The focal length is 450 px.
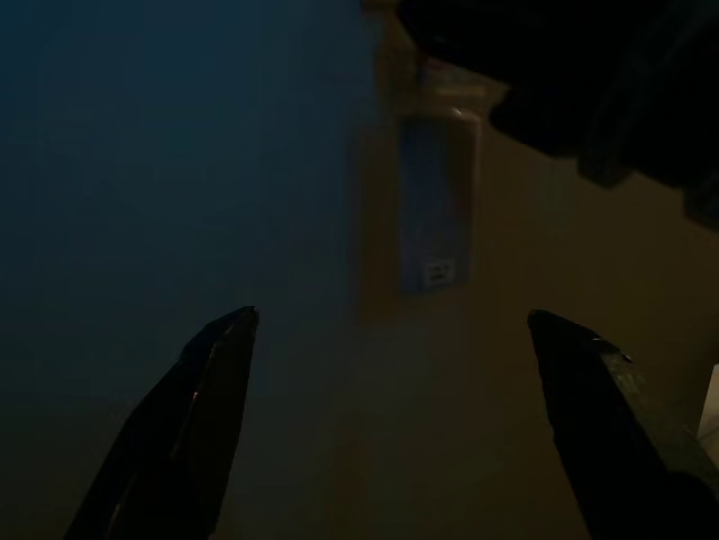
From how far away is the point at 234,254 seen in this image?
22.8cm

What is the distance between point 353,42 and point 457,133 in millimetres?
80

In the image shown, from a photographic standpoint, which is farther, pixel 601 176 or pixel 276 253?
pixel 276 253

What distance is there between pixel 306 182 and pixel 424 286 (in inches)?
3.92

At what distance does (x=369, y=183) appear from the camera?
249mm

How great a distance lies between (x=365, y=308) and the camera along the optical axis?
0.878 ft

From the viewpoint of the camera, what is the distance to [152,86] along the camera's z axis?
0.20 metres

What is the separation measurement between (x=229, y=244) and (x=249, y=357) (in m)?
0.13

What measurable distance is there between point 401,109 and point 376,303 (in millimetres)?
111

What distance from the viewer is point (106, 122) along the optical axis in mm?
191

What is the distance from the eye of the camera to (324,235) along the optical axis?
0.25m

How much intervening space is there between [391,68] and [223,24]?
0.09 meters

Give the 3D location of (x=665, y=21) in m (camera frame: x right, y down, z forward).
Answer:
(0.073, -0.060, 0.106)

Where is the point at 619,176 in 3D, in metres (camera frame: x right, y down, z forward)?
(0.076, -0.028, 0.130)

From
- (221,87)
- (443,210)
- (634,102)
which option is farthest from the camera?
(443,210)

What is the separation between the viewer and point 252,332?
10.6 centimetres

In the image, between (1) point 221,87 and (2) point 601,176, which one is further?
(1) point 221,87

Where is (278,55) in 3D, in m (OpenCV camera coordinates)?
(-0.039, -0.103, 0.213)

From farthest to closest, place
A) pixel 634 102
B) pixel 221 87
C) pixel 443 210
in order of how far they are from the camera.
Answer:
pixel 443 210 → pixel 221 87 → pixel 634 102

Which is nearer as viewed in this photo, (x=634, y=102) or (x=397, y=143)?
(x=634, y=102)

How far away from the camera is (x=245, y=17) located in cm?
20.3

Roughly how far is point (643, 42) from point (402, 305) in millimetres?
190

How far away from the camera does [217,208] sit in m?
0.22
